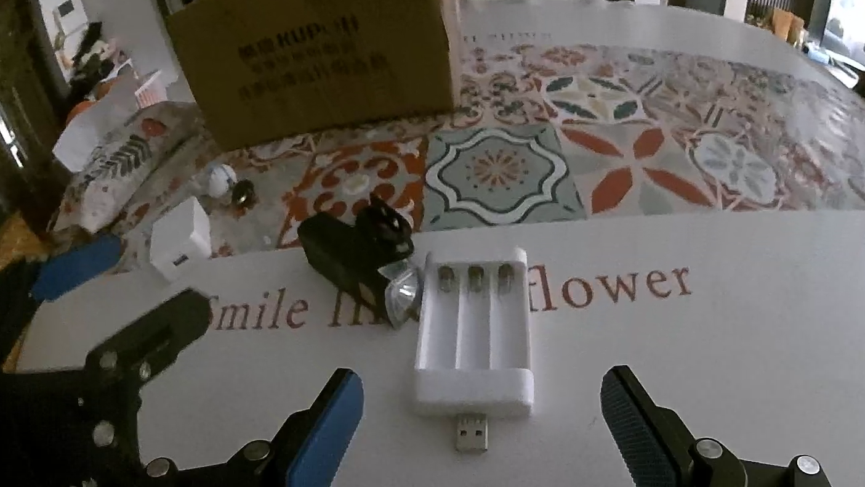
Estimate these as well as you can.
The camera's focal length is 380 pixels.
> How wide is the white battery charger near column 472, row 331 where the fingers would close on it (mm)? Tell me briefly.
Around 46 mm, I'd say.
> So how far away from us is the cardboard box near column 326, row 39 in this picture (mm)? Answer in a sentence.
I'd estimate 218 mm.
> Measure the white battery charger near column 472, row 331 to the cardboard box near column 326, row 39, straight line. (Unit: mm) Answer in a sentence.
My estimate is 226 mm.
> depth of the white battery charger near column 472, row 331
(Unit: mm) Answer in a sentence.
It's about 159 mm away.
